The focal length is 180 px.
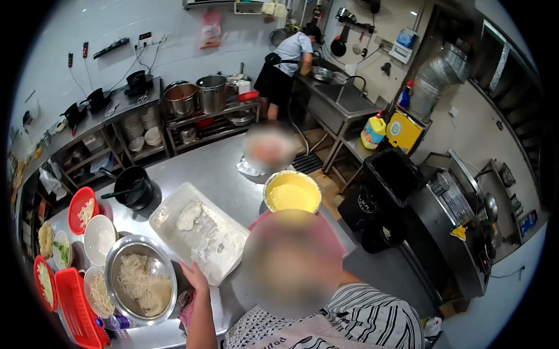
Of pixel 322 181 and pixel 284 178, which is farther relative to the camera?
pixel 322 181

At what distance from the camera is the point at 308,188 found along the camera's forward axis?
786 mm

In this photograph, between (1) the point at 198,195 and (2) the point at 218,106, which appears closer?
(1) the point at 198,195

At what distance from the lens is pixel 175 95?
56.57 inches

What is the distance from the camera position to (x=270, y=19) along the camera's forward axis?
1547 millimetres

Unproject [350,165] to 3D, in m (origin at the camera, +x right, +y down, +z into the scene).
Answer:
(0.857, -0.030, 2.087)

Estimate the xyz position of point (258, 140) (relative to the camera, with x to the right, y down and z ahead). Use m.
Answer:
(-0.104, -0.125, 0.814)

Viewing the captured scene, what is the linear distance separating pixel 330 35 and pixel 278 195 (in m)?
2.13

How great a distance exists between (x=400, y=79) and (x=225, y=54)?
193.8 centimetres

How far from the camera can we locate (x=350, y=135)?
1.66 m

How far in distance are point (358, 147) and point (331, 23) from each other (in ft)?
5.48

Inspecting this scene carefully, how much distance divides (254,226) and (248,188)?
7.10 inches

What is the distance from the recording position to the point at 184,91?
1.51 meters

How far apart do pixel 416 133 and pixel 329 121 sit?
82.5cm

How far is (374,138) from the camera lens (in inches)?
52.85

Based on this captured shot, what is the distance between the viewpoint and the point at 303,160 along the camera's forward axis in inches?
79.69

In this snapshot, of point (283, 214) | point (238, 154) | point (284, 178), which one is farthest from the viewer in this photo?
point (238, 154)

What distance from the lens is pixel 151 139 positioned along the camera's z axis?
1421 millimetres

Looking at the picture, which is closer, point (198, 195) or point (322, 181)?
point (198, 195)

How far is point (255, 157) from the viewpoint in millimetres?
824

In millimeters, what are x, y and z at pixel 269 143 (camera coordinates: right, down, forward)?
(-57, -118, 869)

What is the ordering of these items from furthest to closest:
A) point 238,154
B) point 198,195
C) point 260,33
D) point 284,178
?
point 260,33
point 238,154
point 284,178
point 198,195

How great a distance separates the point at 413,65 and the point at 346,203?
58.57 inches
